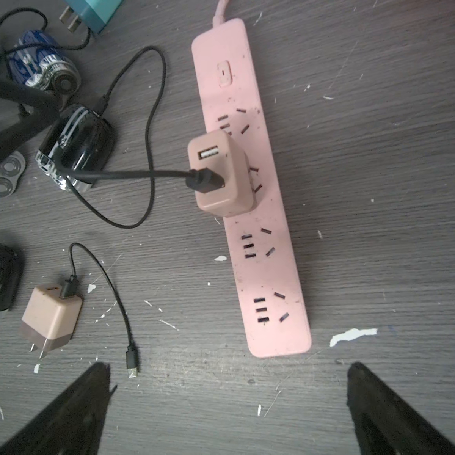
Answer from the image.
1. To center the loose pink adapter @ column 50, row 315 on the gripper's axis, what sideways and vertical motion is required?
Left: 170 mm, down: 81 mm.
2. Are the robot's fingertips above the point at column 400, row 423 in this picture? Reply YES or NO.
YES.
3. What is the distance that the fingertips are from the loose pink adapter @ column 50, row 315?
About 219 mm.
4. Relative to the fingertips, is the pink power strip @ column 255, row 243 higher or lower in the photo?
Higher.
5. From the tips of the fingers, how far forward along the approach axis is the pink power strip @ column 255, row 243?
About 94 mm.
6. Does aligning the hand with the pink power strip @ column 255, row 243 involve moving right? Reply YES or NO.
YES.
